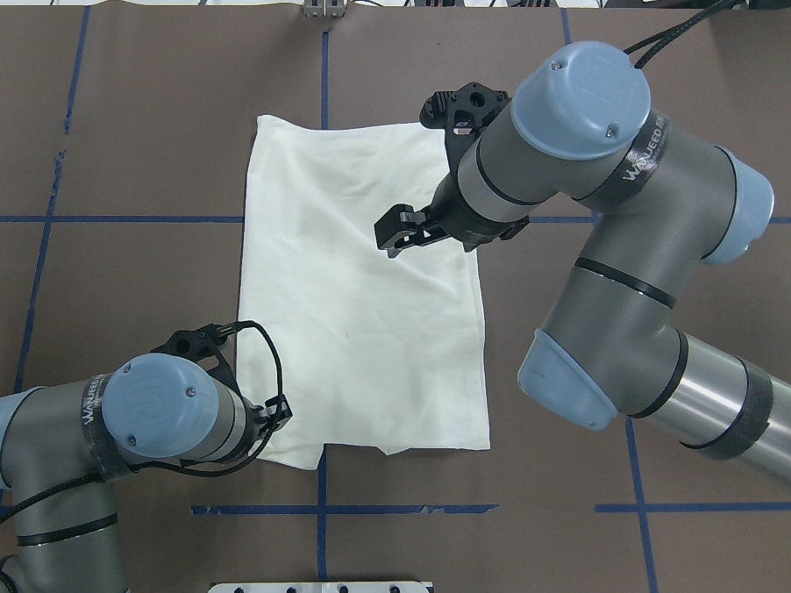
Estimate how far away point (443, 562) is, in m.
0.74
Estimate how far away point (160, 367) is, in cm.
45.9
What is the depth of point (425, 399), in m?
0.79
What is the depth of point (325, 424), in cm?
77.7
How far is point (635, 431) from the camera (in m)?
0.79
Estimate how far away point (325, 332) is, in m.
0.83
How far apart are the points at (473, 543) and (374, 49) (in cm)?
76.6
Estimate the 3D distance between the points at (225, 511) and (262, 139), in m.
0.53
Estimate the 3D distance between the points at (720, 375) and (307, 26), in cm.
84.1
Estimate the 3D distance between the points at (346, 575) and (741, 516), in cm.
49.6
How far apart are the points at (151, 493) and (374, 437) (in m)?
0.29
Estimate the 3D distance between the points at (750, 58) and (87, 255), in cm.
110.6
